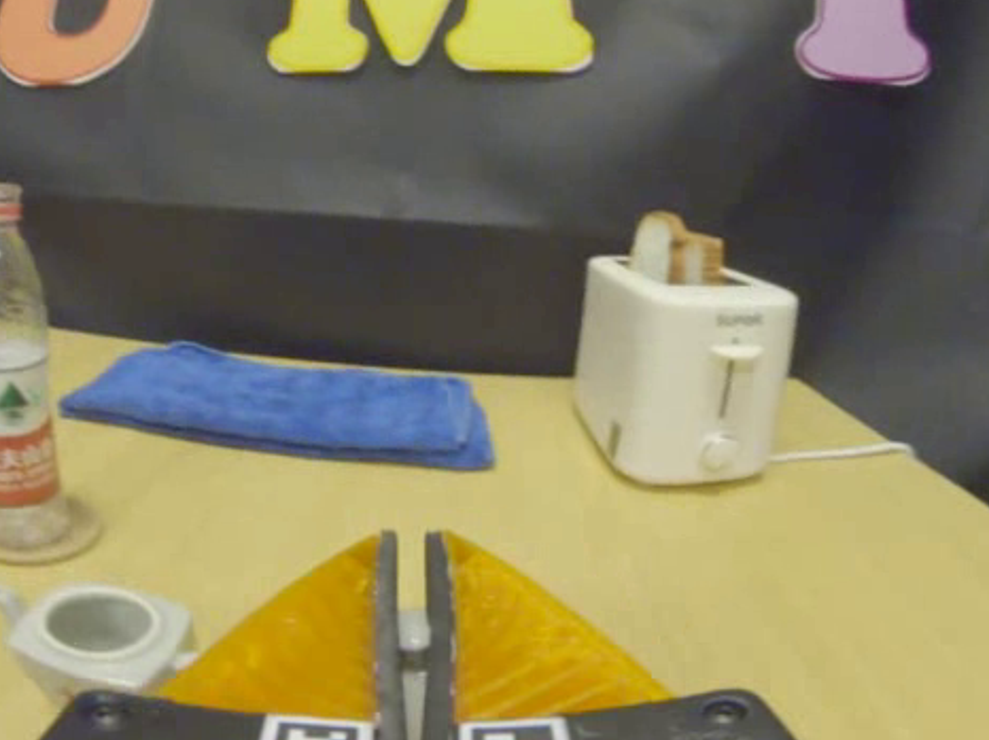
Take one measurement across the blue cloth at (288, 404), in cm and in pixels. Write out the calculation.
Physical size ≈ 32.8 cm
Edge pixels: (95, 380), (486, 429)
Size in the image = √((486 − 95)² + (429 − 380)²) = 394 px
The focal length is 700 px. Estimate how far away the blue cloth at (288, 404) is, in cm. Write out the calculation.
Distance = focal length × physical size / size in the image = 700 × 32.8 / 394 = 58.3 cm
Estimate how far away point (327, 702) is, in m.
0.079
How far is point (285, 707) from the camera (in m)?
0.077
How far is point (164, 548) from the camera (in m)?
0.360
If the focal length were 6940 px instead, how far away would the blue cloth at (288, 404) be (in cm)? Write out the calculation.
Distance = focal length × physical size / size in the image = 6940 × 32.8 / 394 = 577.7 cm
